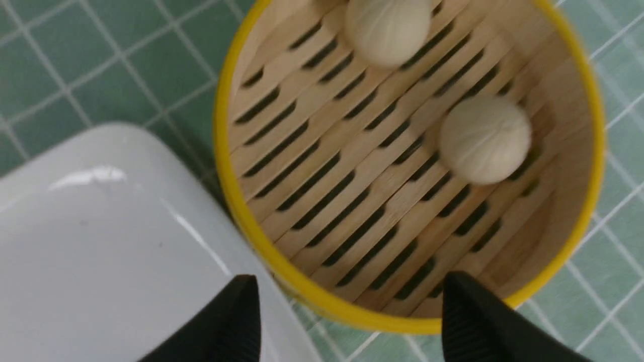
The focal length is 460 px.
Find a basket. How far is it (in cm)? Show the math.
Pixel: (360, 219)
Edges: (217, 166), (602, 166)
Size in pixels = 602 - 217 = 385 px
Actual size: about 21.3 cm
Depth = focal length * actual size / size in pixels = 460 * 21.3 / 385 = 25.4 cm
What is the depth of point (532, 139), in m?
0.300
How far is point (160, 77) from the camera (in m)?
0.303
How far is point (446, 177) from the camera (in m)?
0.291
